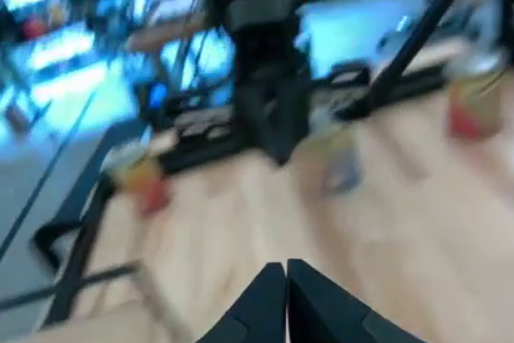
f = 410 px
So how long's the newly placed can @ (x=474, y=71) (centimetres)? 11.0 cm
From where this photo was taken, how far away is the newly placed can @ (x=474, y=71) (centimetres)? 50.2 cm
